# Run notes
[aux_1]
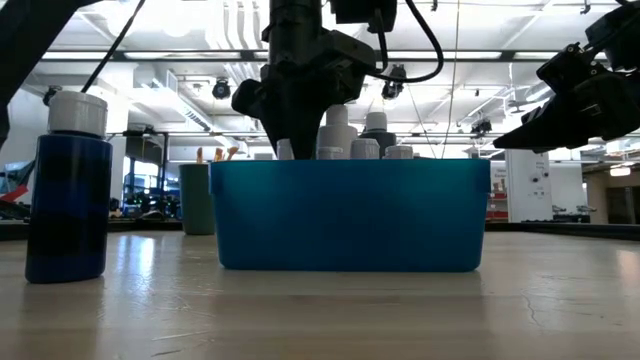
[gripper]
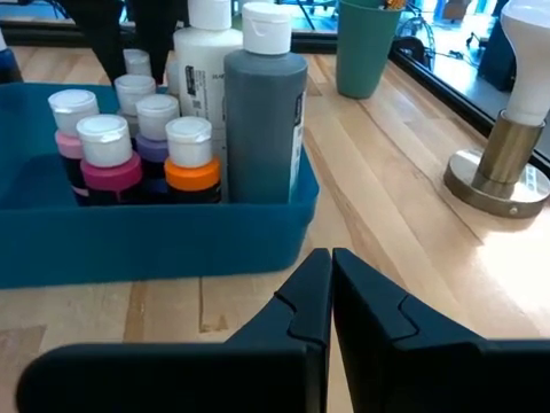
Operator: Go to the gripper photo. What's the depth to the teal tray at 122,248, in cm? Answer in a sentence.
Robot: The picture puts the teal tray at 122,248 at a depth of 23.3 cm.
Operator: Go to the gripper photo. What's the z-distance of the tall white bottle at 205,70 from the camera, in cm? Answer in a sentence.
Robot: The depth of the tall white bottle at 205,70 is 24.5 cm.
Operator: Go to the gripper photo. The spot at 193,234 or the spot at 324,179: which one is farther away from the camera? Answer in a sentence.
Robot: Of the spot at 193,234 and the spot at 324,179, the more remote from the camera is the spot at 324,179.
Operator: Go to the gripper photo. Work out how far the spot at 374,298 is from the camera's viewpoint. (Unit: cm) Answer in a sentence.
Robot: The spot at 374,298 lies at roughly 7.2 cm from the camera.
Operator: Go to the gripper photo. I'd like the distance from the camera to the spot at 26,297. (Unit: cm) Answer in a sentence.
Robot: By my estimate, the spot at 26,297 is 24.6 cm from the camera.
